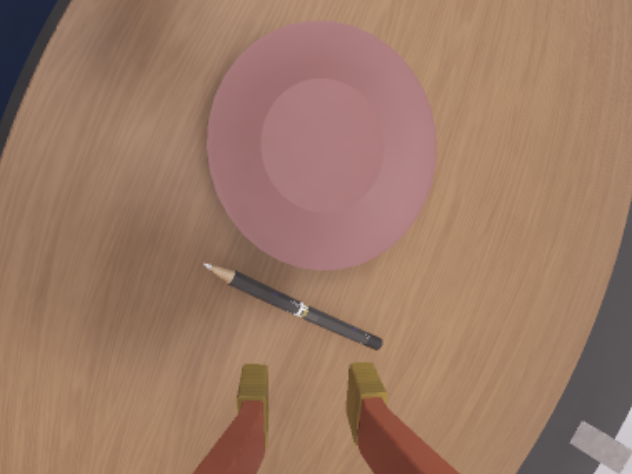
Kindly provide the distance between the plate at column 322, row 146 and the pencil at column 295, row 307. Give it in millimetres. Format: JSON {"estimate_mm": 99}
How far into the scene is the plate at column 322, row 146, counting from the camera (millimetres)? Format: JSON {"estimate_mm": 225}
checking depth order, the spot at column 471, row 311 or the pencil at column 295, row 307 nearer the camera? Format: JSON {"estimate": "pencil at column 295, row 307"}
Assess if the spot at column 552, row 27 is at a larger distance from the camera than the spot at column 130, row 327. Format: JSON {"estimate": true}
